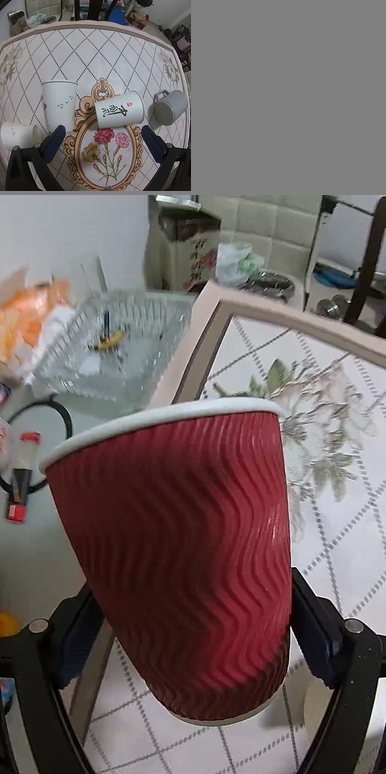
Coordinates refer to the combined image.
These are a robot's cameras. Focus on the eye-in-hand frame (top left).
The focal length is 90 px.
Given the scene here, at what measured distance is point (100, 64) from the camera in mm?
229

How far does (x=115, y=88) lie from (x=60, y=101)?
0.458 feet

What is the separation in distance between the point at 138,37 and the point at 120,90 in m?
0.25

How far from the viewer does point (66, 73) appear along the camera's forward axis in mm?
212

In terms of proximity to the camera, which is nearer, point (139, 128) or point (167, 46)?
point (139, 128)

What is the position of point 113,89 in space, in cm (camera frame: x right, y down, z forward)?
(4.4, -1.4, 22.3)

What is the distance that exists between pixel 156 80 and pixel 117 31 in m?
0.23

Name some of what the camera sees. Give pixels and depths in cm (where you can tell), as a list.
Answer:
- small white cup (19,133)
- diamond-patterned cloth (104,58): 23.5 cm
- grey mug (170,108): 16.7 cm

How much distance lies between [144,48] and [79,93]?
0.28m

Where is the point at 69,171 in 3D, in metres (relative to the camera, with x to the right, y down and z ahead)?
(-0.075, 0.197, 0.169)

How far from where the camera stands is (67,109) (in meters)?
0.15

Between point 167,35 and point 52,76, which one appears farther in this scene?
point 167,35

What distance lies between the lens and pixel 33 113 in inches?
7.19

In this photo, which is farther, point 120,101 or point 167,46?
point 167,46

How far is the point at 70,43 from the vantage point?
0.23m

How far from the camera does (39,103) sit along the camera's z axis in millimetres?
190

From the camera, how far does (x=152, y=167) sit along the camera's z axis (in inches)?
7.92

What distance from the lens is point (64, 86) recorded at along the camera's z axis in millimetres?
142
